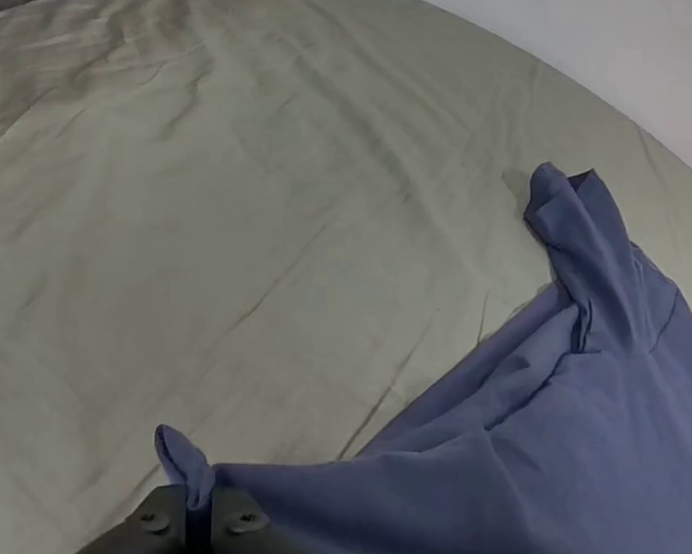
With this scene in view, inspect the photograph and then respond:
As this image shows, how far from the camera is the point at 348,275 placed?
261mm

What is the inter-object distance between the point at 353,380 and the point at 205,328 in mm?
73

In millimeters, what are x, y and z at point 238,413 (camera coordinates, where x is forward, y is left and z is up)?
(183, 42, -56)

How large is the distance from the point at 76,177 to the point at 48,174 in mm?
18

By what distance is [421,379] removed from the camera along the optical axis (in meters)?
0.23

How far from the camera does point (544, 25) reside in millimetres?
946

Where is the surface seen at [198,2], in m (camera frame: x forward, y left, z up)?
(0.498, 0.161, 0.348)

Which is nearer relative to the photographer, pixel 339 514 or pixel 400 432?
pixel 339 514

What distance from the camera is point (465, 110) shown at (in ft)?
1.67

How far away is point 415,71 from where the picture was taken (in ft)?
1.77

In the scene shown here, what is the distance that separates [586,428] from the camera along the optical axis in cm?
24.8

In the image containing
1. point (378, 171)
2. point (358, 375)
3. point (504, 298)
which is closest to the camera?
point (358, 375)

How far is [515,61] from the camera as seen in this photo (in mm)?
826

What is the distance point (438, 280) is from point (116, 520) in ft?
0.73

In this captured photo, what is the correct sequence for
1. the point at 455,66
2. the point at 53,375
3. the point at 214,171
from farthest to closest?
1. the point at 455,66
2. the point at 214,171
3. the point at 53,375

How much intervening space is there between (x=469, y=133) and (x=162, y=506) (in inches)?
18.12

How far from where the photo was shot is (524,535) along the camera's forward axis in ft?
0.60

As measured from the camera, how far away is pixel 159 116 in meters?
0.30

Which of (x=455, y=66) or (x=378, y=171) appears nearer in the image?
(x=378, y=171)

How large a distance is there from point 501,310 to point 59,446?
26.0 centimetres

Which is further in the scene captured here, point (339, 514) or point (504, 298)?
point (504, 298)

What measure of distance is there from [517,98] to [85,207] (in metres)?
0.62

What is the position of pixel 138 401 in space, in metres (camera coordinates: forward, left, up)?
(0.167, 0.080, -0.050)
